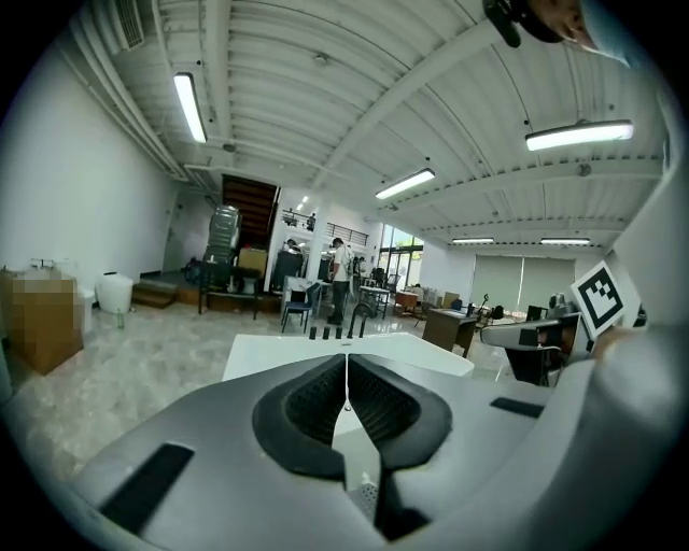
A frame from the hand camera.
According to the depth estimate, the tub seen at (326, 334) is 1.09 m from the camera.
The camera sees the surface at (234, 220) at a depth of 2.73 m.
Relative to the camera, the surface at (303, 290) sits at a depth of 2.82 m.
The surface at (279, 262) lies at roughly 3.28 m from the camera.
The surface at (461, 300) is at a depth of 4.56 m.
